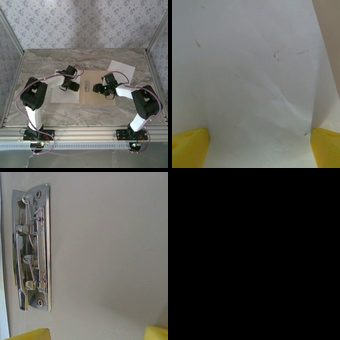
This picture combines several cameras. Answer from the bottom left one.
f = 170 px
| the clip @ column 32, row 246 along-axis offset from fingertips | 7 centimeters |
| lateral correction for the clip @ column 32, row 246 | left 5 centimeters |
